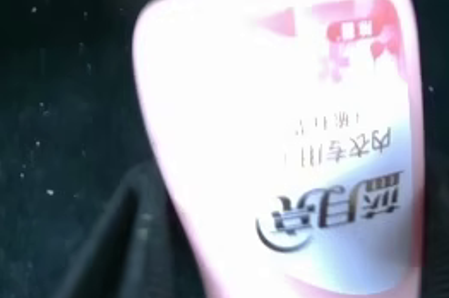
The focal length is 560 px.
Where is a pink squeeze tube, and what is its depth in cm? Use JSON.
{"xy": [278, 64], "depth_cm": 9.1}
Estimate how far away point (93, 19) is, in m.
0.119
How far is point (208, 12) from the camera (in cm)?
9.0
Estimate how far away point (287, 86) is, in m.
0.092
